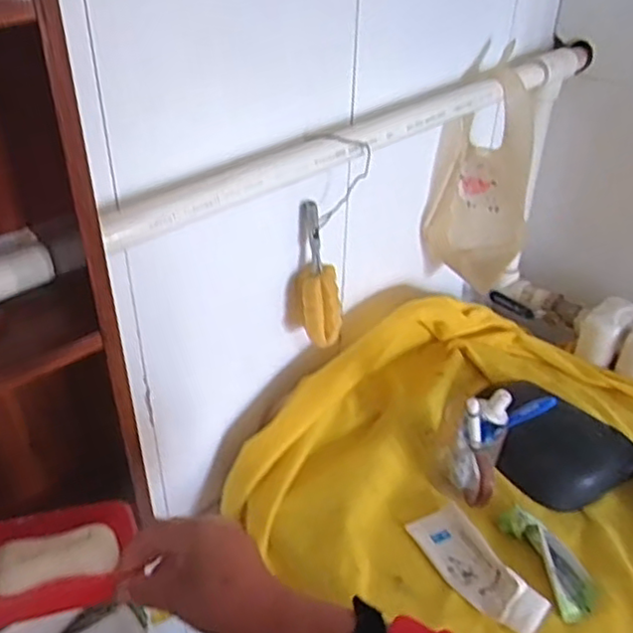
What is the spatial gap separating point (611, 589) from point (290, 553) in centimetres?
32.9

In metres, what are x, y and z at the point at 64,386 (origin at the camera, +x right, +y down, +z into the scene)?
(-0.240, 0.065, 0.601)

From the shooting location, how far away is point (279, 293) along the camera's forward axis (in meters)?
0.802

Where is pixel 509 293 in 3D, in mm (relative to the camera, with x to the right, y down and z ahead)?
(308, -39, 1091)

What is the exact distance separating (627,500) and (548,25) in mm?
650

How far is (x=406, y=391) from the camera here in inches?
34.47

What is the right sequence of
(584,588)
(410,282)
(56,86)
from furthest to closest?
(410,282), (584,588), (56,86)

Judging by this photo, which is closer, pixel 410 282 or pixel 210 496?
pixel 210 496

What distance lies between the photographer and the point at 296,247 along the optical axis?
30.64 inches

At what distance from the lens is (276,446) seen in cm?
81.3

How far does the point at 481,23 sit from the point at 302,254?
0.391 m

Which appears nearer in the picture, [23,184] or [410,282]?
[23,184]

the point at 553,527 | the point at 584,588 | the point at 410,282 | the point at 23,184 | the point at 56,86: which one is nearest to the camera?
the point at 56,86

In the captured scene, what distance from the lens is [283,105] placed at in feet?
2.416

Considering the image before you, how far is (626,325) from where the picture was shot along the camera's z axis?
965 millimetres

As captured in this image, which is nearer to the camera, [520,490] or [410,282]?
[520,490]

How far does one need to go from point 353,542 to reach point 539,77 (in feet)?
2.126

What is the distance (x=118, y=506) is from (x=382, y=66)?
64.6 centimetres

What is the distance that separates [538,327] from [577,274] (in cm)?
31.0

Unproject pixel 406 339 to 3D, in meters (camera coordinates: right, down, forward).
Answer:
(0.132, 0.033, 1.002)

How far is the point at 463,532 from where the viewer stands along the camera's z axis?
0.727 m

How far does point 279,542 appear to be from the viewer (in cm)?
74.5

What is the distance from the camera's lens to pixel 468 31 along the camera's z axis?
0.861 metres
